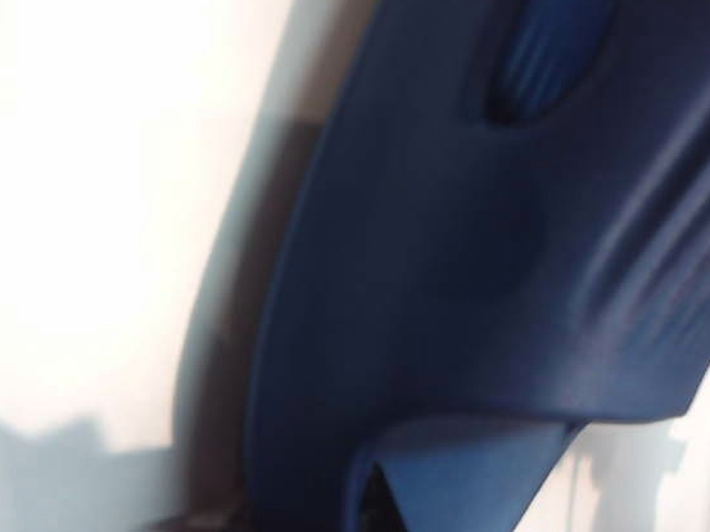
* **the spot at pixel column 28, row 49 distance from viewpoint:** 7.2 cm
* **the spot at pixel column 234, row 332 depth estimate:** 10.0 cm
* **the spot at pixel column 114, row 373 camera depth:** 8.7 cm
